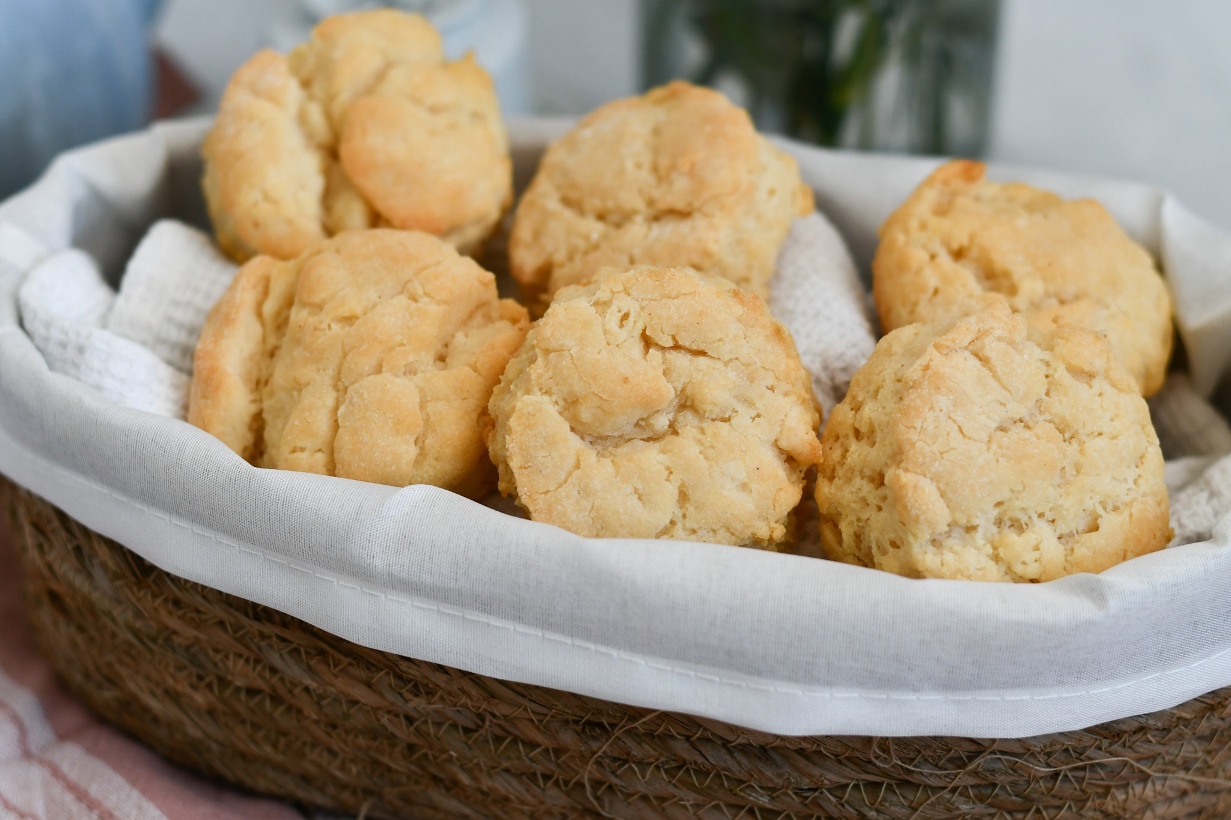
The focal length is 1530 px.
Prompt: Edge to edge, how wide is the biscuit at pixel (991, 455)? Answer in a sentence.
Response: It's about 6.7 cm across.

Prompt: Give the depth of the biscuit at pixel (991, 455) relative to the camera. Answer in a sentence.
Response: It's about 29.8 cm away.

